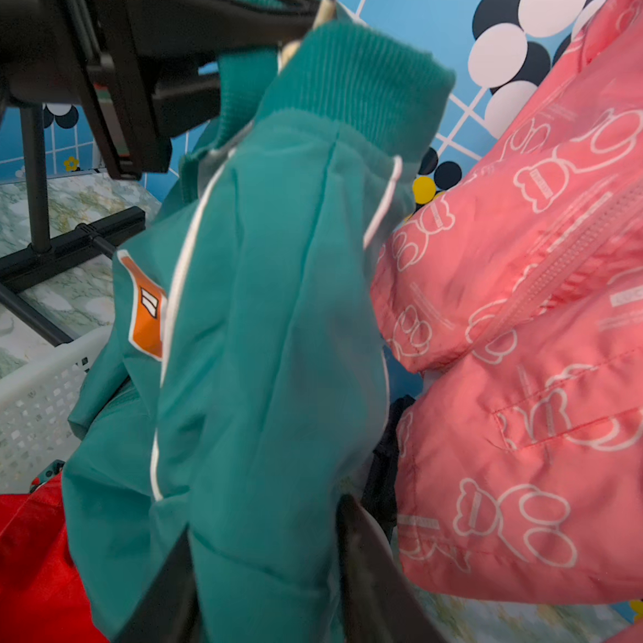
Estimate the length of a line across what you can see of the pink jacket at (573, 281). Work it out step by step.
Real size ≈ 39.2 cm
Opposite edges: (573, 40), (573, 603)
Size in pixels = 603 - 40 = 563 px
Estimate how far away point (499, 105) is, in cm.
42.4
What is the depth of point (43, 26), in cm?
12.6
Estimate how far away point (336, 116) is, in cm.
10.0
